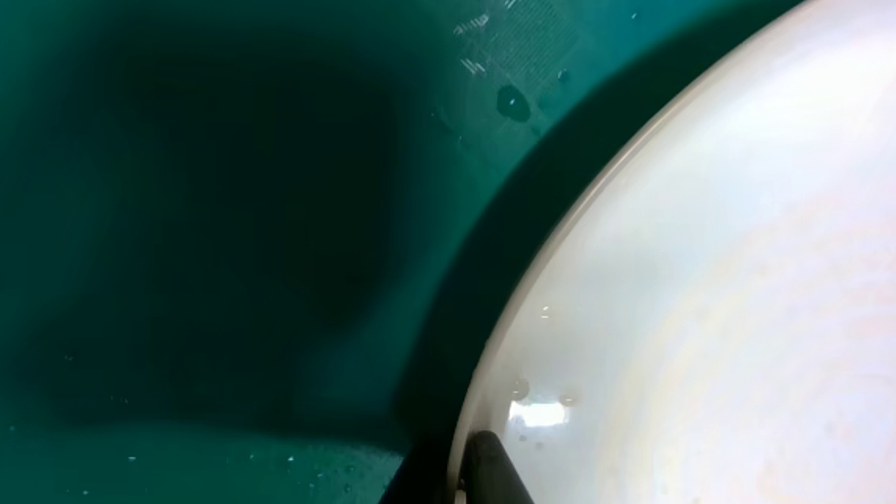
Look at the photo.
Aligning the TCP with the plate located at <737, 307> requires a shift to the right.
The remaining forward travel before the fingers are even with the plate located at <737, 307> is 13 millimeters.
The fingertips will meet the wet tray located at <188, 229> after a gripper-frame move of 42 millimeters left, 44 millimeters up and 5 millimeters forward.
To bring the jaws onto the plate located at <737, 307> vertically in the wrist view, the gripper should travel 25 millimeters up.
